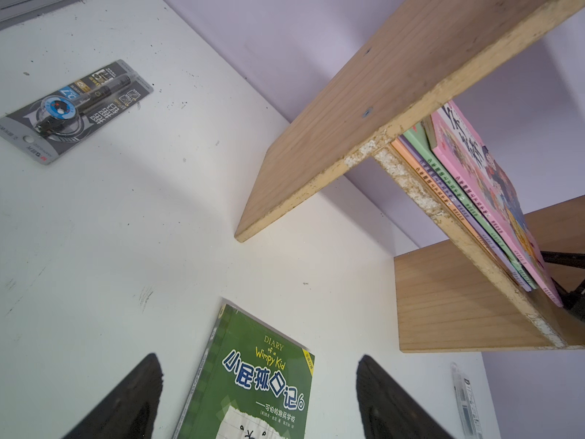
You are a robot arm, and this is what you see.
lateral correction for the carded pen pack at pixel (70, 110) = left
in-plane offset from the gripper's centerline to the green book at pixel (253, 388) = left by 0 in, then down by 7 in
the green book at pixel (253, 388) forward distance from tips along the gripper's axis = 4 in
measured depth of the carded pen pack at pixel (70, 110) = 10 in
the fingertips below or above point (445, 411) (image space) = above
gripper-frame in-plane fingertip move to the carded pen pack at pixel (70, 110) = left by 8 in, then up by 3 in
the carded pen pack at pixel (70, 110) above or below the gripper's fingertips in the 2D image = above
